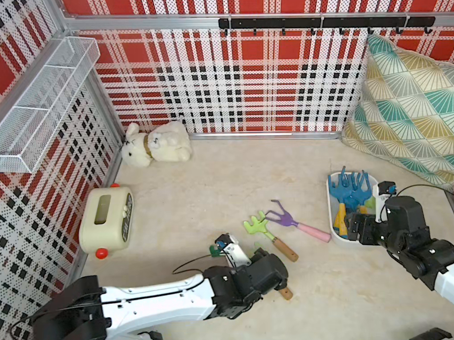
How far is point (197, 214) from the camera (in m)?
1.026
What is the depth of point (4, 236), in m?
0.717
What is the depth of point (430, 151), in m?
0.972
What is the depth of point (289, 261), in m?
0.918
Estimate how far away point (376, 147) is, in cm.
109.4
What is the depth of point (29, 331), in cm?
78.9
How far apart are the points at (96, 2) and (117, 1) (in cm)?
6.0
